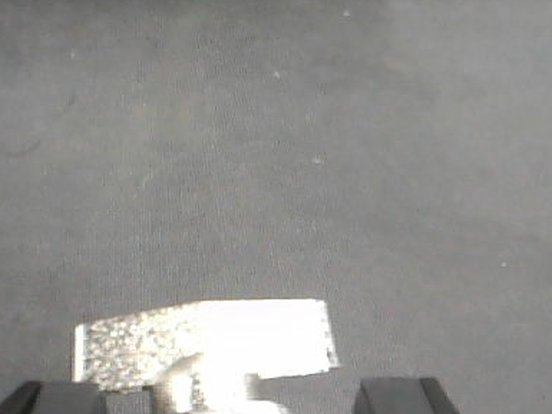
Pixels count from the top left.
- How much greater is the camera distance to the surface at (313,181) than to the surface at (268,297)?
a) 4.7cm
b) 8.3cm
c) 2.7cm
d) 1.5cm
- b
- Can you tell how much farther the camera is from the surface at (224,76) than from the surface at (32,386)?
a) 30.7cm
b) 58.2cm
c) 110.2cm
d) 208.7cm
- b
- For this image, determine the depth of the surface at (380,202).
a) 34.9cm
b) 60.8cm
- b
- If I drew a straight line from the surface at (32,386) to the surface at (383,214), how long would it be?
a) 253.9cm
b) 147.9cm
c) 86.2cm
d) 50.2cm
- d
